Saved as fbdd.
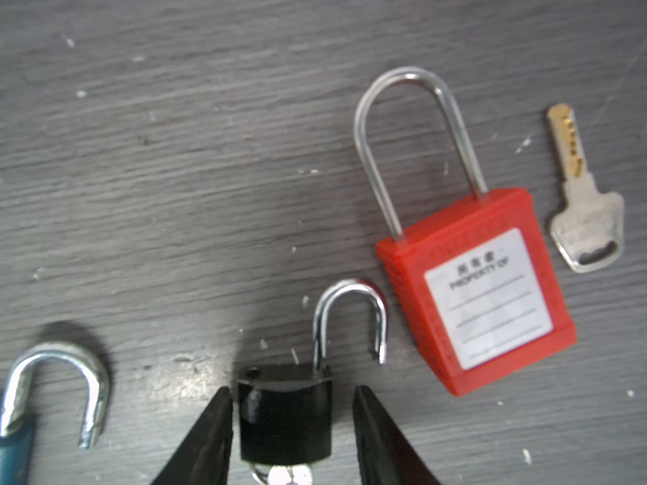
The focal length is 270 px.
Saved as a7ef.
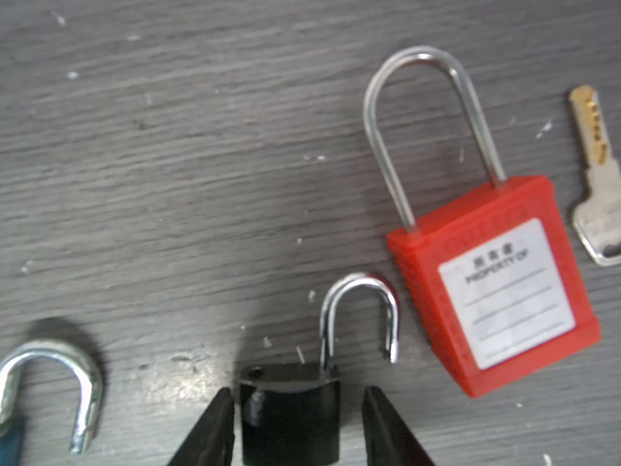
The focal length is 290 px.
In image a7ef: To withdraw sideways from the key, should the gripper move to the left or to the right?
Left.
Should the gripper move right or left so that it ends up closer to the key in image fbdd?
Right.
